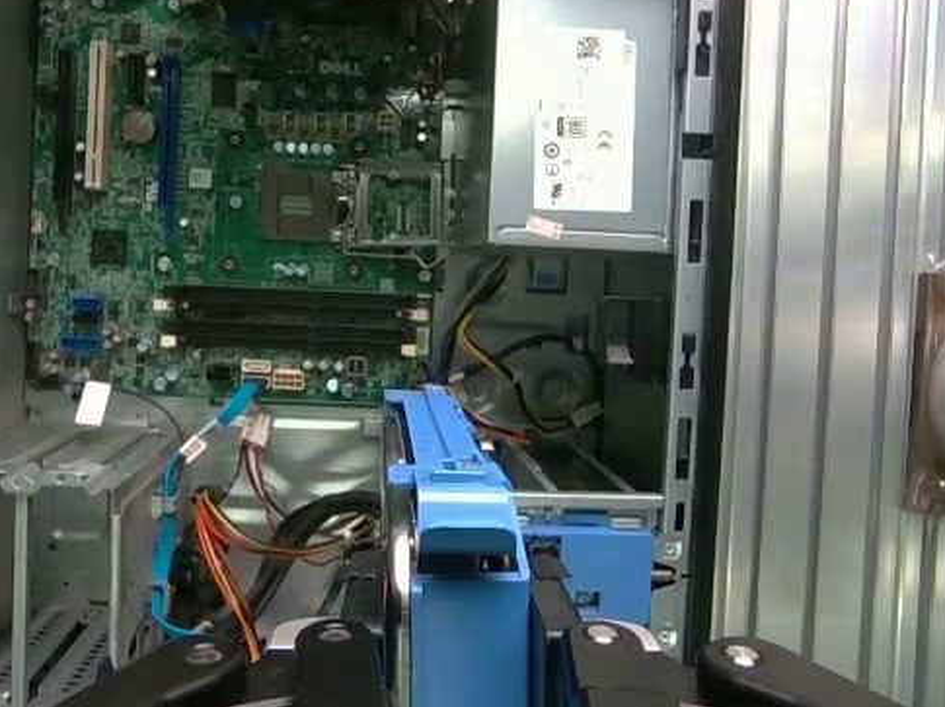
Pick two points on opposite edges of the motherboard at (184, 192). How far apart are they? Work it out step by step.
True size ~ 24.6 cm
Edge pixels: (34, 185), (445, 206)
Size in the image = sqrt((445 - 34)**2 + (206 - 185)**2) = 412 px
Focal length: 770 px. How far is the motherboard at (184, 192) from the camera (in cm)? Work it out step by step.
Depth = focal length * true size / size in the image = 770 * 24.6 / 412 = 46.0 cm
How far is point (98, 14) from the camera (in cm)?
46.0
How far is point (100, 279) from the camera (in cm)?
46.3
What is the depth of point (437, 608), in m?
0.13
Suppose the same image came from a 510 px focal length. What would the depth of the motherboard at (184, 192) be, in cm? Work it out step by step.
Depth = focal length * true size / size in the image = 510 * 24.6 / 412 = 30.5 cm
